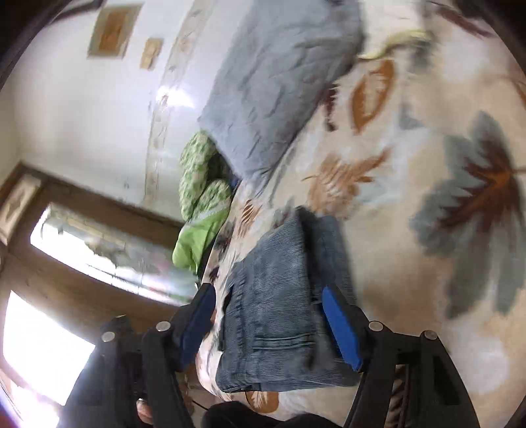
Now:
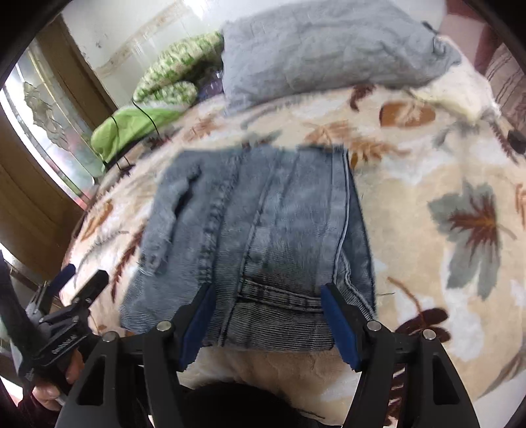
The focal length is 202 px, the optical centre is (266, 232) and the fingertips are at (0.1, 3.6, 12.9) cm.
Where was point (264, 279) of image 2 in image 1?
[264, 335]
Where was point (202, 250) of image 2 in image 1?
[236, 329]
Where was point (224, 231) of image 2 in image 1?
[244, 313]
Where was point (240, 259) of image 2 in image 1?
[253, 327]
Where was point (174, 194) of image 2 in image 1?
[223, 299]
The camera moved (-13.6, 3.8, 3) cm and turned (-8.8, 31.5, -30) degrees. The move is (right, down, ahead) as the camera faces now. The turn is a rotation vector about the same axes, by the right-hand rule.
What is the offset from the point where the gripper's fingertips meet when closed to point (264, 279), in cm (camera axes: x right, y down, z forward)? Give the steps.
Match in image 1: (264, 335)
Lens distortion: small
Without the rotation = (264, 335) rotated by (8.8, -31.5, 30) degrees = (91, 270)
Shift in x = 91 − 264 = -173 px
Pixels from centre = 91 − 266 = -175 px
Depth = (focal length × move right − pixels from centre × move ahead) ÷ shift = (202 × (-13.6) − (-175) × 3) ÷ (-173) = (-2747.2 − (-525)) ÷ (-173) = -2222.2 ÷ (-173) = 12.8 cm
Right of the camera = (x − centre x) × depth ÷ focal length = (264 − 266) × 12.8 ÷ 202 = -0.1 cm
Down from the camera = (y − centre y) × depth ÷ focal length = (279 − 232) × 12.8 ÷ 202 = 3.0 cm
Offset = (right, down, depth) − fingertips = (-0.1, 3.0, 12.8) − (0.1, 3.6, 12.9) = (-0.2, -0.6, -0.1) cm
Would closing now pinch that exact spot? yes
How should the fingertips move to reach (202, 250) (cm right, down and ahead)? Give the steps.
Match in image 1: (236, 329)
Lens distortion: small
Without the rotation = (236, 329) rotated by (8.8, -31.5, 30) degrees = (52, 251)
Shift in x = 52 − 202 = -150 px
Pixels from centre = 52 − 266 = -214 px
Depth = (focal length × move right − pixels from centre × move ahead) ÷ shift = (202 × (-13.6) − (-214) × 3) ÷ (-150) = (-2747.2 − (-642)) ÷ (-150) = -2105.2 ÷ (-150) = 14.0 cm
Right of the camera ≈ -4.7 cm
Down from the camera ≈ 1.3 cm
Offset = (right, down, depth) − fingertips = (-4.7, 1.3, 14.0) − (0.1, 3.6, 12.9) = (-4.8, -2.3, 1.1) cm
Would closing now pinch that exact spot? no
